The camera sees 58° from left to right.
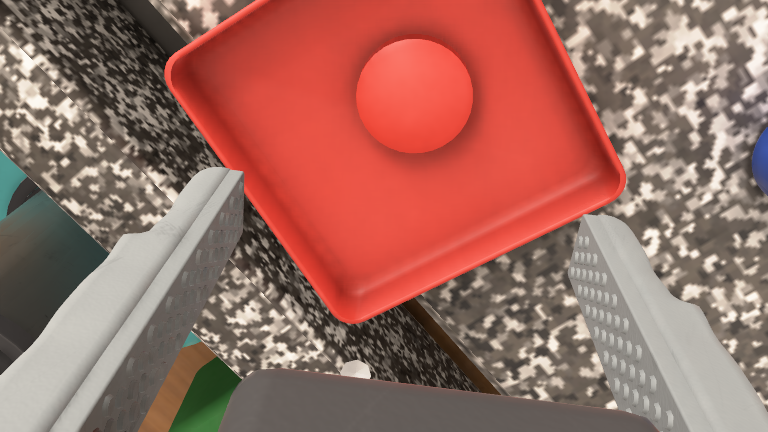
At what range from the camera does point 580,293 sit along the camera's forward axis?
0.158 m

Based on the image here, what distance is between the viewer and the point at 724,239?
294 millimetres

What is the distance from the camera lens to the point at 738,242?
29.4 cm

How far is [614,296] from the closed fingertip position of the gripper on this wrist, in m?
0.053

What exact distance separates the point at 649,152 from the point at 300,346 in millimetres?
222

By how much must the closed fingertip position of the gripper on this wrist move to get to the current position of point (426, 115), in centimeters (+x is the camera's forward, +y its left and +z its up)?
(9.1, -1.0, 3.9)

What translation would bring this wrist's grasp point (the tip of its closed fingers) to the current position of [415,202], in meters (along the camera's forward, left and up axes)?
(0.123, -0.007, 0.007)

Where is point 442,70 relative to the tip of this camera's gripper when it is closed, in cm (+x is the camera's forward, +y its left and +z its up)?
(8.5, -1.5, 5.5)

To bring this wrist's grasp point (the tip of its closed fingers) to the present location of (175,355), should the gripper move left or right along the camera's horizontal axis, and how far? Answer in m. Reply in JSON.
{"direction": "left", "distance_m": 0.044}

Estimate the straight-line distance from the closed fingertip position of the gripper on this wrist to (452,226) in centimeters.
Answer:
12.9

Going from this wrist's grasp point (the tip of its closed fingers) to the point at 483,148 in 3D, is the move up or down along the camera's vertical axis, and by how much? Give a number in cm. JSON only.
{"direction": "up", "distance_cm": 2.9}

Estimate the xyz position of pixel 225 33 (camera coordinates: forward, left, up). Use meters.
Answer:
(0.265, 0.060, 0.070)

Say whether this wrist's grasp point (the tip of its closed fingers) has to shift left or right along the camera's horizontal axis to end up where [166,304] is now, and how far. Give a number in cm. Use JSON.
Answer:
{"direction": "left", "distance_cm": 4.2}

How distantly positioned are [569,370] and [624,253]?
0.195 m

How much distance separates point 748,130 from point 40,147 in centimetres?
33.2

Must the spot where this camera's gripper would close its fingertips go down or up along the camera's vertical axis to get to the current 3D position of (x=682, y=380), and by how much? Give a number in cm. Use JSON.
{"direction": "down", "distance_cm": 2.4}

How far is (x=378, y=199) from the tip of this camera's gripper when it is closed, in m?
0.124

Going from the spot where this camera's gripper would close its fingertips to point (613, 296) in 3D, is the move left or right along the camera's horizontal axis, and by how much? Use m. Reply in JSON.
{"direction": "right", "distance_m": 0.039}

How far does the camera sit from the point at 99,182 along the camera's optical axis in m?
0.364

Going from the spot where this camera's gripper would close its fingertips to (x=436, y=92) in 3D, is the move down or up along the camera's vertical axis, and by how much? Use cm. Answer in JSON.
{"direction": "up", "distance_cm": 4.7}
